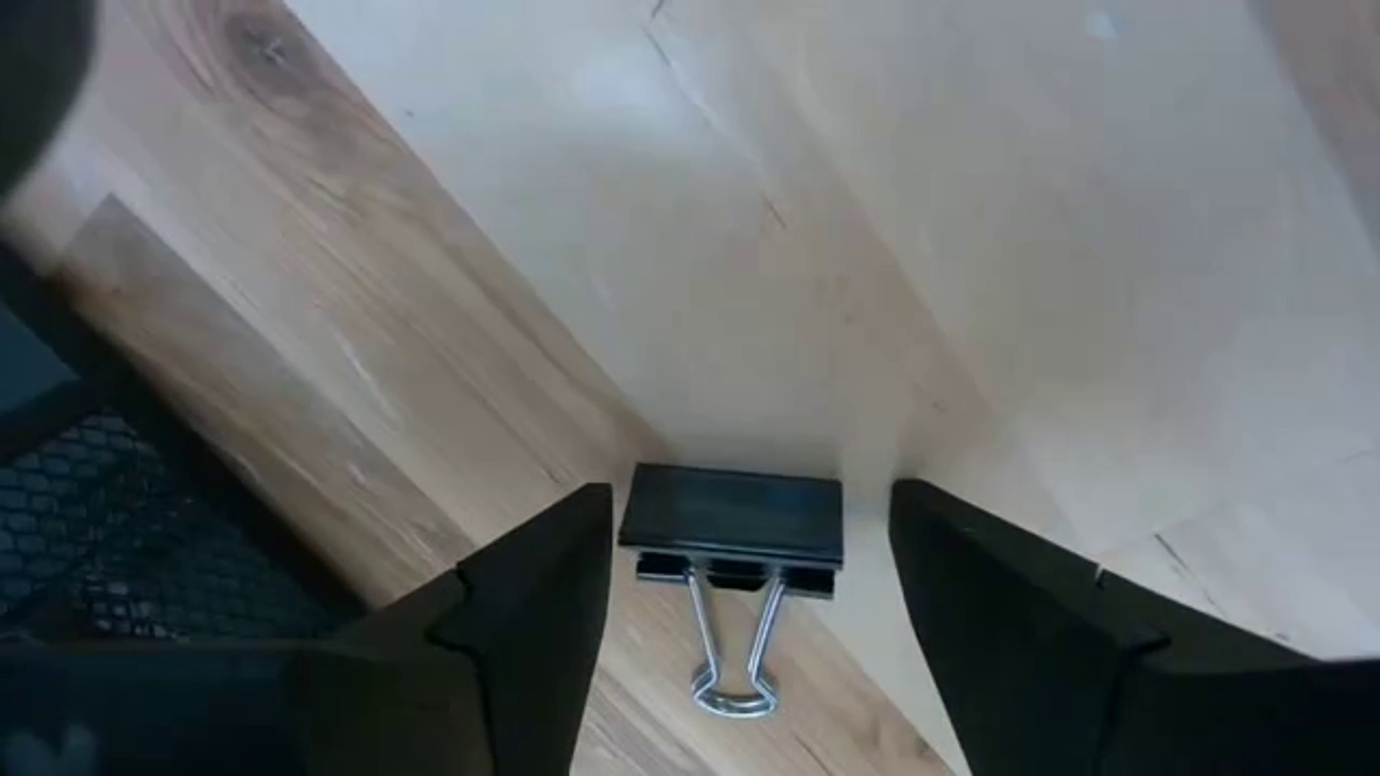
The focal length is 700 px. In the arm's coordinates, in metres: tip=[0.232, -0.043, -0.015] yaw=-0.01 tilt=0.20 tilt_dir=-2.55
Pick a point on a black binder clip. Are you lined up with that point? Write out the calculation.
Black binder clip: pixel (725, 529)
Where the gripper would land: (759, 516)
Gap right in the picture ≈ -0.004 m
Gap up in the picture ≈ 0.007 m
Picture right, in the arm's axes = (cos(yaw), sin(yaw)) = (cos(-0.01), sin(-0.01)) = (1.000, -0.010)
Picture up, in the arm's axes = (-sin(yaw), cos(yaw)) = (0.010, 1.000)
Move = gap right × picture right + gap up × picture up = -0.004 × (1.000, -0.010) + 0.007 × (0.010, 1.000) = (-0.004, 0.007) m
New position = tip + move = (0.232, -0.043) + (-0.004, 0.007) = (0.228, -0.036) m
Distance to move = √((-0.004)² + 0.007²) = 0.008 m
Lined up (within 0.02 m)? 0.008 < 0.02, so yes
